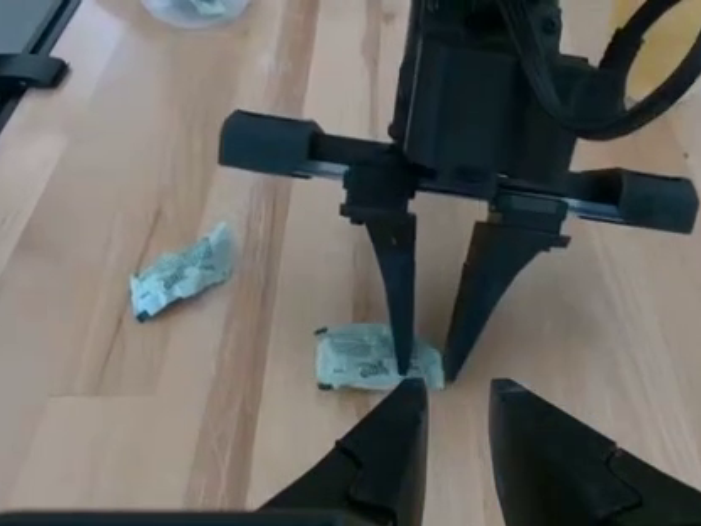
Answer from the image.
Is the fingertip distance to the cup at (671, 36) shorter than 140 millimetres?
Nope.
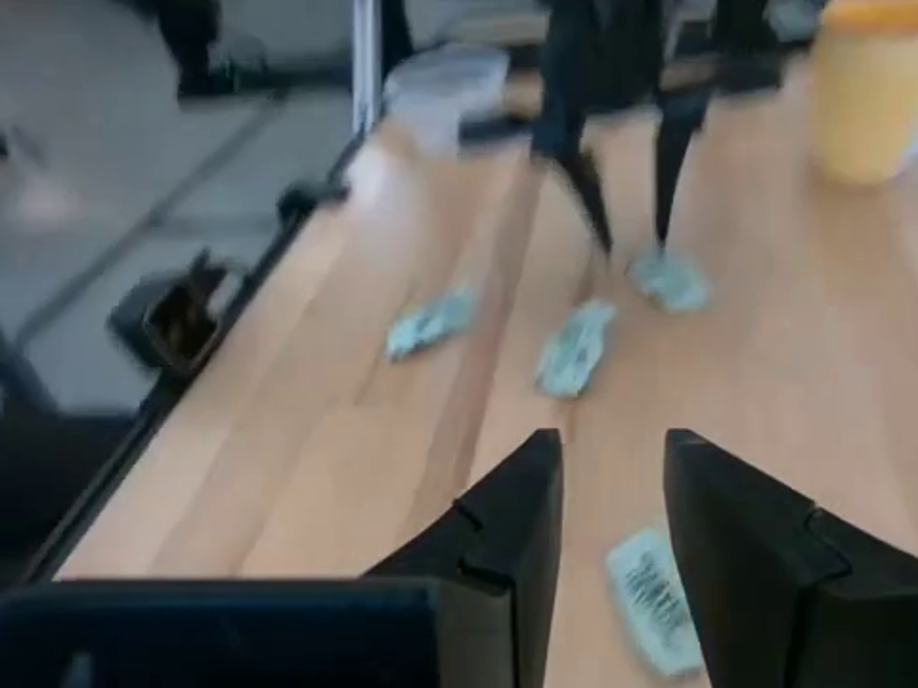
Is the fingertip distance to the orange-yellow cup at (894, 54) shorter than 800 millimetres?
Yep.
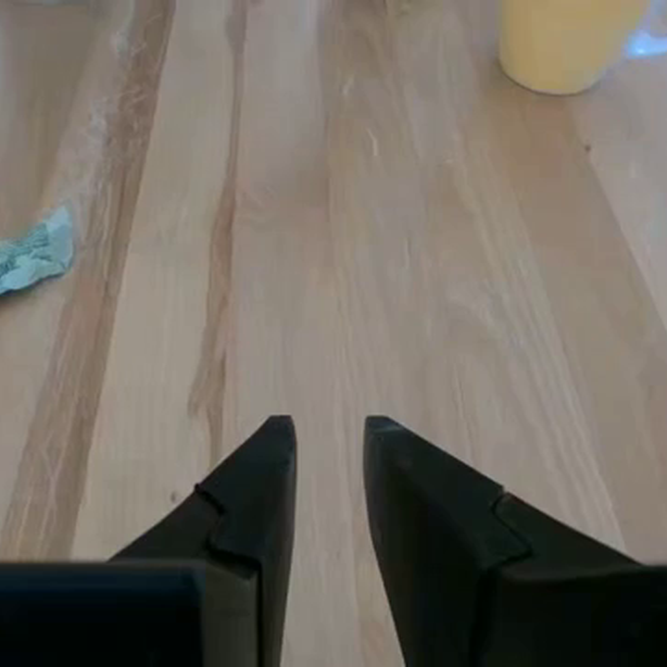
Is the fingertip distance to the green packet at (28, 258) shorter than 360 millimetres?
Yep.
